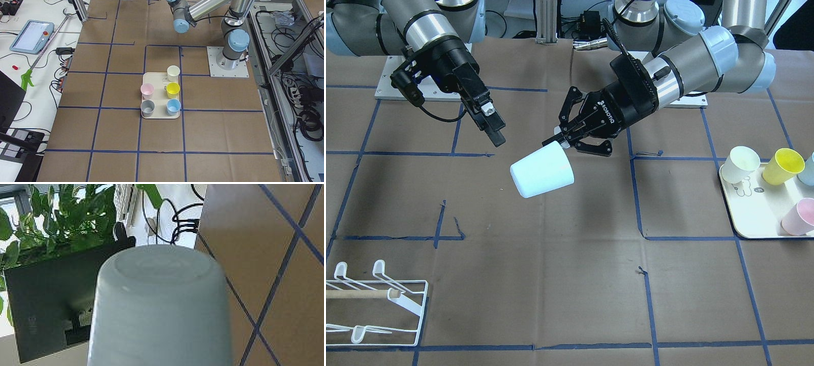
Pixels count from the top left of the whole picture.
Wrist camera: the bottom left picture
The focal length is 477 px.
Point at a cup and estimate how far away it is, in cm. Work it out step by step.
Pixel: (160, 350)
Edges: (88, 350), (231, 350)
Span in pixels = 231 - 88 = 143 px
Physical span ≈ 6.9 cm
Distance = focal length × physical span / span in pixels = 477 × 6.9 / 143 = 23.0 cm
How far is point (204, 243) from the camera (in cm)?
94.0
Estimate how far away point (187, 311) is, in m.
0.211
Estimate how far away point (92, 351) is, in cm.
23.5
